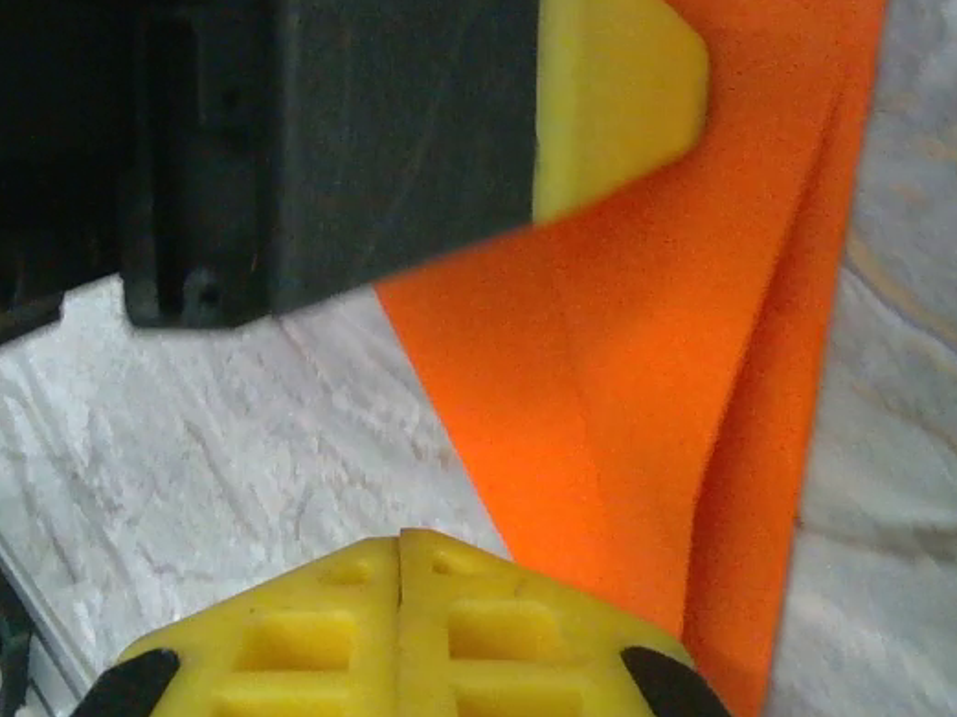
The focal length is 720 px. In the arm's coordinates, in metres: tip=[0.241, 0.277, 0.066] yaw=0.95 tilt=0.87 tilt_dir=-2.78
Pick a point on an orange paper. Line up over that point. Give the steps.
Orange paper: at (616, 361)
Where the gripper would land: (590, 492)
Error right in the image ≈ 0.006 m
Error up in the image ≈ 0.024 m
Image right, in the arm's axes = (cos(yaw), sin(yaw)) = (cos(0.95), sin(0.95)) = (0.582, 0.813)
Image up, in the arm's axes = (-sin(yaw), cos(yaw)) = (-0.813, 0.582)
Move = error right · image right + error up · image up = 0.006 · (0.582, 0.813) + 0.024 · (-0.813, 0.582) = (-0.016, 0.019) m
Goal = tip + move = (0.241, 0.277) + (-0.016, 0.019) = (0.225, 0.296) m
Length of the move = √((-0.016)² + 0.019²) = 0.025 m
Already lined up (within 0.02 m)? 0.025 ≥ 0.02, so no
